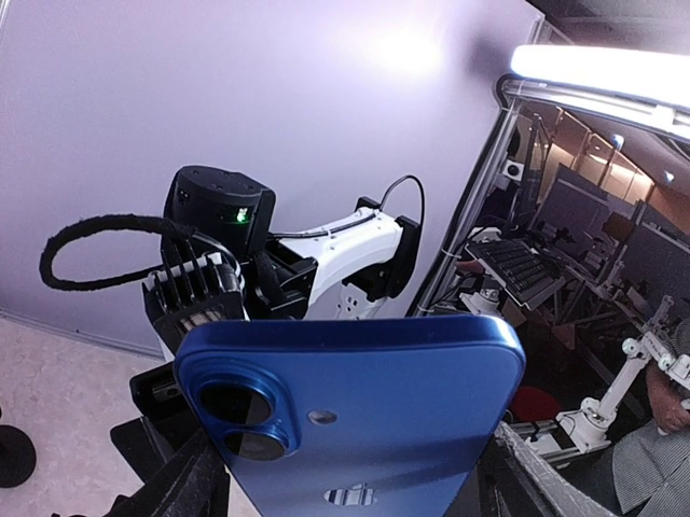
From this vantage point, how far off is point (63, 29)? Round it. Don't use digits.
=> Forty-five centimetres
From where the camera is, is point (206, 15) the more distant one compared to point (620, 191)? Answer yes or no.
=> No
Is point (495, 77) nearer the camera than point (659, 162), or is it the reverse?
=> Point (495, 77)
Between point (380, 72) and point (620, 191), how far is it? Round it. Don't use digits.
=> Four hundred thirty-seven centimetres
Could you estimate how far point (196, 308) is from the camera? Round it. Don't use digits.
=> Thirteen centimetres
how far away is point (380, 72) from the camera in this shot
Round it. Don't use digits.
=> Sixty-three centimetres
